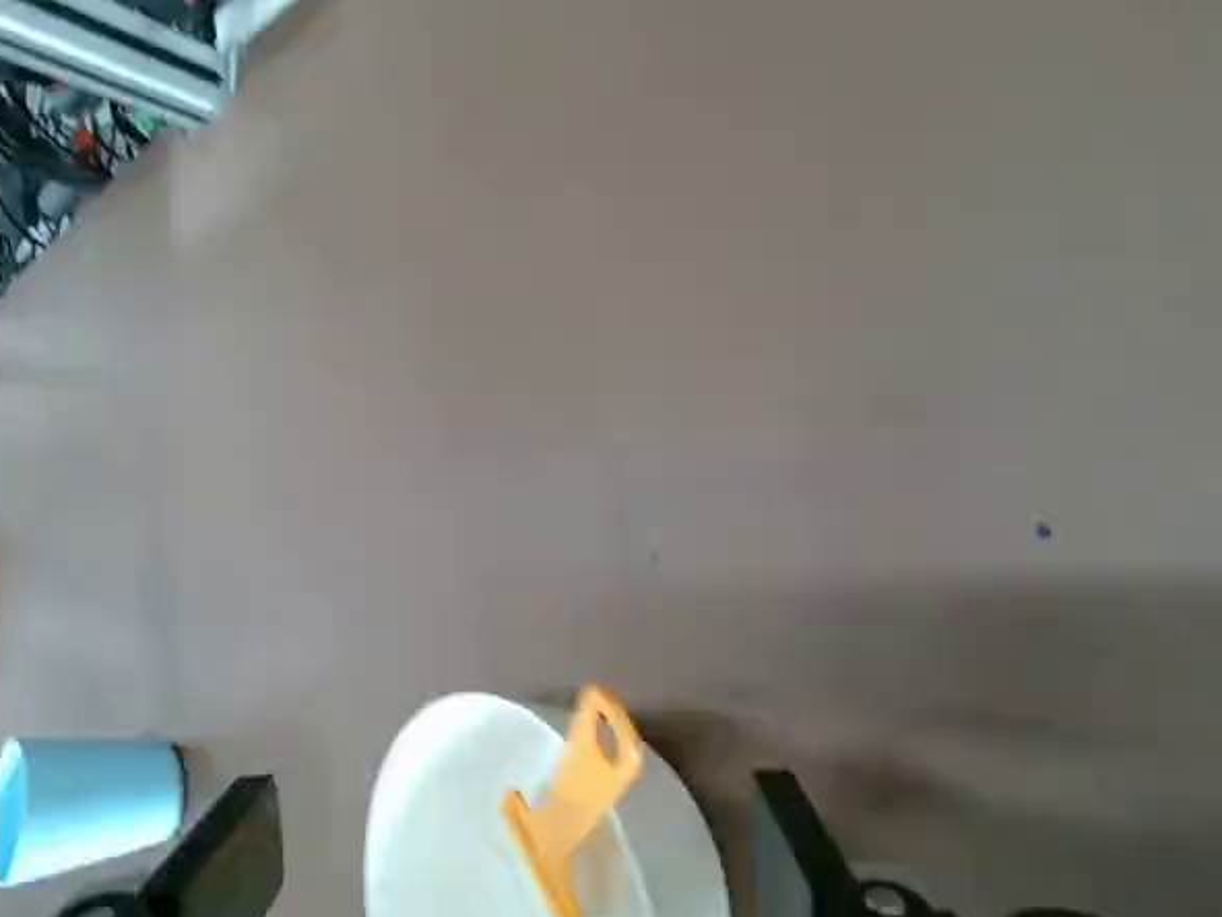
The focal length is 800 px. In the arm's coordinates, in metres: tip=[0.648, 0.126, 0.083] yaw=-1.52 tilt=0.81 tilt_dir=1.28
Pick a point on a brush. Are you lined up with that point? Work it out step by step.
Brush: at (576, 800)
Going straight down, the gripper lands at: (649, 750)
Offset right in the image ≈ -0.027 m
Offset up in the image ≈ -0.016 m
Image right, in the arm's axes = (cos(yaw), sin(yaw)) = (cos(-1.52), sin(-1.52)) = (0.051, -0.999)
Image up, in the arm's axes = (-sin(yaw), cos(yaw)) = (0.999, 0.051)
Move = offset right · image right + offset up · image up = -0.027 · (0.051, -0.999) + (-0.016) · (0.999, 0.051) = (-0.017, 0.026) m
Target = tip + move = (0.648, 0.126) + (-0.017, 0.026) = (0.631, 0.152) m
Length of the move = √((-0.017)² + 0.026²) = 0.031 m
Lined up (within 0.02 m)? 0.031 ≥ 0.02, so no
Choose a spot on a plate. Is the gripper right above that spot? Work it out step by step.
Plate: at (459, 825)
Going straight down, the gripper lands at: (649, 750)
Offset right in the image ≈ -0.085 m
Offset up in the image ≈ -0.034 m
Image right, in the arm's axes = (cos(yaw), sin(yaw)) = (cos(-1.52), sin(-1.52)) = (0.051, -0.999)
Image up, in the arm's axes = (-sin(yaw), cos(yaw)) = (0.999, 0.051)
Move = offset right · image right + offset up · image up = -0.085 · (0.051, -0.999) + (-0.034) · (0.999, 0.051) = (-0.038, 0.083) m
Target = tip + move = (0.648, 0.126) + (-0.038, 0.083) = (0.610, 0.209) m
Length of the move = √((-0.038)² + 0.083²) = 0.091 m
Lined up (within 0.02 m)? 0.091 ≥ 0.02, so no
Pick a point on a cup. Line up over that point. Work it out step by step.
Cup: at (83, 804)
Going straight down, the gripper lands at: (649, 750)
Offset right in the image ≈ -0.378 m
Offset up in the image ≈ -0.071 m
Image right, in the arm's axes = (cos(yaw), sin(yaw)) = (cos(-1.52), sin(-1.52)) = (0.051, -0.999)
Image up, in the arm's axes = (-sin(yaw), cos(yaw)) = (0.999, 0.051)
Move = offset right · image right + offset up · image up = -0.378 · (0.051, -0.999) + (-0.071) · (0.999, 0.051) = (-0.090, 0.374) m
Target = tip + move = (0.648, 0.126) + (-0.090, 0.374) = (0.558, 0.500) m
Length of the move = √((-0.090)² + 0.374²) = 0.385 m
Lined up to begin with (within 0.02 m)? 0.385 ≥ 0.02, so no
